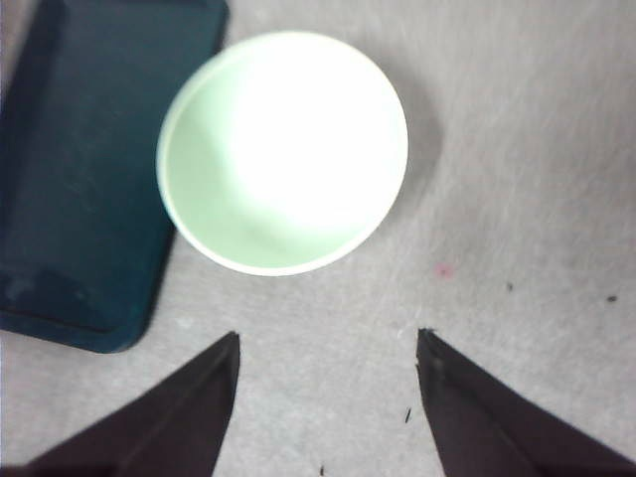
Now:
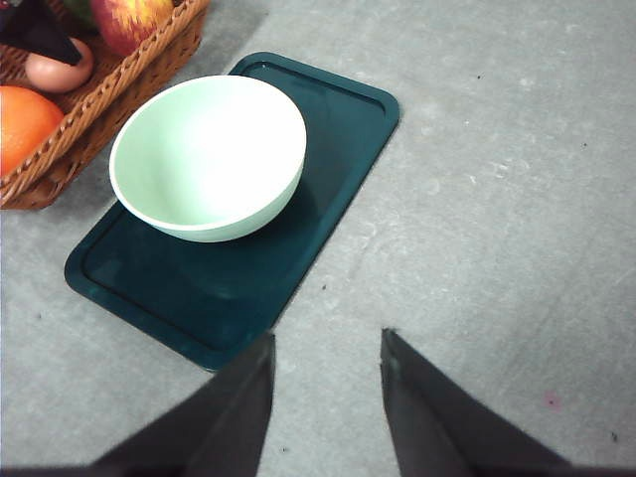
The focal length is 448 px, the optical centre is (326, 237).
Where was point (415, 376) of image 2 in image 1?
on the gripper
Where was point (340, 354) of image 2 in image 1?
[232, 294]
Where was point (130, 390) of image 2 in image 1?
[46, 395]
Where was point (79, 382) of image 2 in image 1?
out of view
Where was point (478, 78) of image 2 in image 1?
out of view
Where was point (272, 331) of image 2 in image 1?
[160, 294]
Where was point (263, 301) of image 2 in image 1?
[141, 268]
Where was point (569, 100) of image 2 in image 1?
out of view
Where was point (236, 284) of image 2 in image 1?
[108, 260]
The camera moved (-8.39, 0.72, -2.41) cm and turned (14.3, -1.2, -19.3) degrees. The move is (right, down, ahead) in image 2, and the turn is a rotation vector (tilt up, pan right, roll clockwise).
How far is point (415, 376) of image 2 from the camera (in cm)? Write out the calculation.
Match in image 1: it moves with the camera, so can't triangulate
Depth by eye ≈ 9.6 cm
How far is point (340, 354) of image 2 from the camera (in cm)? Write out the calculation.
Match in image 1: (232, 294)
Lens distortion: small
Corrected for the turn = (232, 294) rotated by (-14.3, 1.2, 19.3) degrees = (203, 375)
Parallax in x = 203 − 340 = -137 px
Pixels from centre = 203 − 326 = -123 px
Depth = (focal length × move right − pixels from centre × move ahead) / parallax = (448 × (-8.39) − (-123) × (-2.41)) / (-137) = (-3758.72 − 296.43) / (-137) = -4055.15 / (-137) = 29.6 cm
